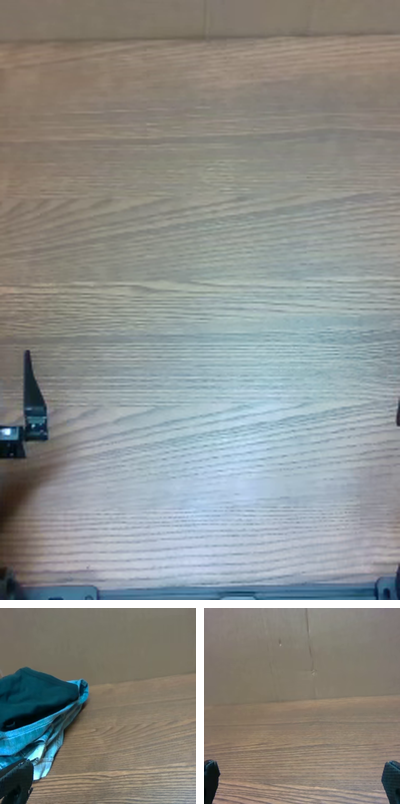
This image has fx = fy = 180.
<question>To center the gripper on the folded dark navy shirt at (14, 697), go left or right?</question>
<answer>Left.</answer>
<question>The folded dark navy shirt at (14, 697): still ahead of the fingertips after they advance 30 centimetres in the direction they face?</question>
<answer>No.</answer>
